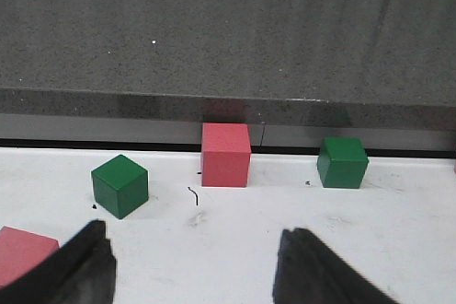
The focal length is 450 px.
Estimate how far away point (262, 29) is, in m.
0.756
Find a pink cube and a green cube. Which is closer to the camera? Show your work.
Pink cube: pixel (16, 251), depth ≈ 42.5 cm
Green cube: pixel (120, 181), depth ≈ 52.0 cm
Depths: 42.5 < 52.0
Answer: pink cube
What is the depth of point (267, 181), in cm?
60.3
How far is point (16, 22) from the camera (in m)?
0.726
